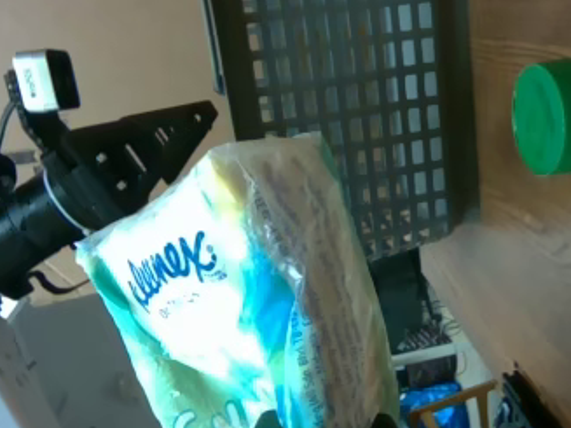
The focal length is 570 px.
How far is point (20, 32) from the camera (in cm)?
102.8
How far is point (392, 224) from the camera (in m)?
0.663
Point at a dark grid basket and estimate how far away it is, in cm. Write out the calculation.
Location: (337, 20)
Opposite edges: (230, 96), (469, 81)
Apparent size = sqrt((469 - 230)**2 + (96 - 81)**2) = 239 px
True size ~ 26.4 cm
Distance = focal length * true size / apparent size = 570 * 26.4 / 239 = 63.0 cm
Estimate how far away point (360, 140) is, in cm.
62.0
